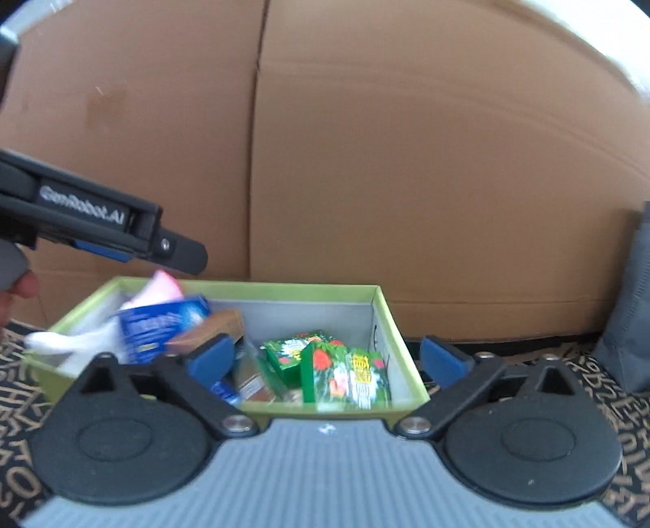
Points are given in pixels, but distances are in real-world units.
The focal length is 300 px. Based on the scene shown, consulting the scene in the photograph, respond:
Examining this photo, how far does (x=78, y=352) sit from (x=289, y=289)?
0.650ft

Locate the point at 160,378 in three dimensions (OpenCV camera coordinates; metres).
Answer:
(-0.046, 0.033, 0.072)

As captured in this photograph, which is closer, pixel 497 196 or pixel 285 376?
pixel 285 376

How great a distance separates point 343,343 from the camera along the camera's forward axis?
0.970ft

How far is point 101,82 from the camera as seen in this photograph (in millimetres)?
219

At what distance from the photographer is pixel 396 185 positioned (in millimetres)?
271

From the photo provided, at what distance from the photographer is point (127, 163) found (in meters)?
0.253

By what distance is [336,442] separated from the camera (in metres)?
0.052

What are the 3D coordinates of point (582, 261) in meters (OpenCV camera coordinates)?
(0.346, -0.003, 0.298)

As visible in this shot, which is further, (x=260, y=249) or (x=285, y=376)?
(x=260, y=249)

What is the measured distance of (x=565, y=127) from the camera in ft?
0.808

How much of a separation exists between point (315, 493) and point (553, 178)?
376 mm

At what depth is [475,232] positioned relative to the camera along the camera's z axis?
0.286 m

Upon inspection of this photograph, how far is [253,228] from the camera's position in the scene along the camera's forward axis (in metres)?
0.278

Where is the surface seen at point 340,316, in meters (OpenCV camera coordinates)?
(0.015, 0.051, 0.288)

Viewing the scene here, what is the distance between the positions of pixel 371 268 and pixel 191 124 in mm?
227

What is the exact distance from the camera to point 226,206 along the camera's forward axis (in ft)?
0.913

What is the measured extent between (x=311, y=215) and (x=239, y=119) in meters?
0.116

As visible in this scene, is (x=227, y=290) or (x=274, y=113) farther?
(x=227, y=290)

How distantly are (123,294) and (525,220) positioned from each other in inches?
17.62

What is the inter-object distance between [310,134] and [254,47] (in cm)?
10.9
